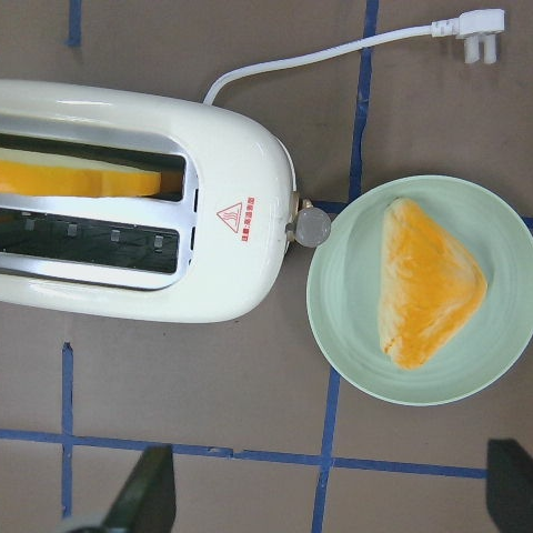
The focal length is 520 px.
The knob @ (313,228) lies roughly 17.3cm from the fingertips.
